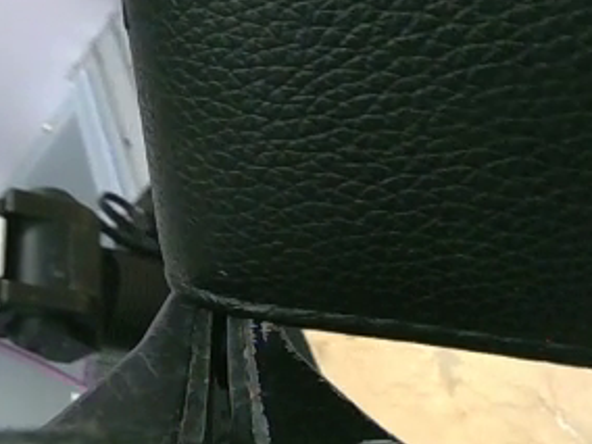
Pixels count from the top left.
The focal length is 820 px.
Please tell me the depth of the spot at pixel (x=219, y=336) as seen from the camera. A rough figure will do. 11 cm.
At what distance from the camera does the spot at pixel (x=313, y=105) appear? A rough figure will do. 10 cm.
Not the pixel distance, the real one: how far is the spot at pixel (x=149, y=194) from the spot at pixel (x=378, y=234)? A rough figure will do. 50 cm.
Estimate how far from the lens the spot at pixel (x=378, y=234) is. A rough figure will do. 10 cm.
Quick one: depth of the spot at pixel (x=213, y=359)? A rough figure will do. 10 cm.
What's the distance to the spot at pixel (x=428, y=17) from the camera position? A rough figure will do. 9 cm.
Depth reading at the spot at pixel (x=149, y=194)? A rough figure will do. 59 cm.
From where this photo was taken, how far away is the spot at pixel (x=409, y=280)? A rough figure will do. 11 cm.
